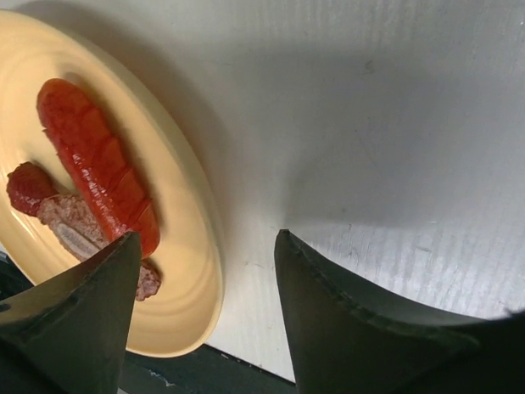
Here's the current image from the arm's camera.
Query: How wide should I open the fingers to get around the red sausage near (90, 148), in inches?
Result: 1.1 inches
Query: The red sausage near (90, 148) — how long is it, in inches?
Result: 3.6 inches
Query: I'd like the distance from the camera to the yellow plate near (5, 52). Measure in inches.
Result: 7.2 inches
